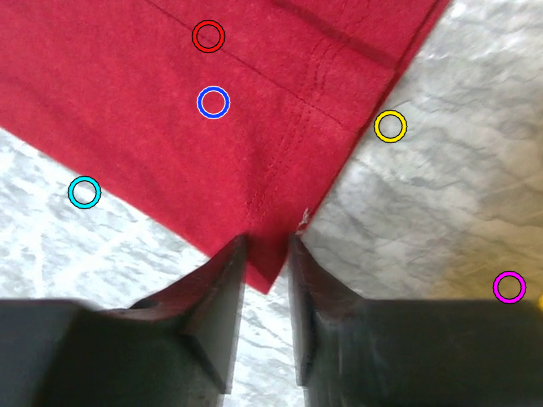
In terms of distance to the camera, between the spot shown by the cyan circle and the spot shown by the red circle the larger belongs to the spot shown by the cyan circle.
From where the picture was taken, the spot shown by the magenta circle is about 13.2 cm away.
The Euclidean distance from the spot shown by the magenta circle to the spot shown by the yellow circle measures 8.1 cm.
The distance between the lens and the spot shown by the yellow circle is 11.9 cm.
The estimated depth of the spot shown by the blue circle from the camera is 13.6 cm.
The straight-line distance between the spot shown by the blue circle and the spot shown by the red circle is 2.4 cm.
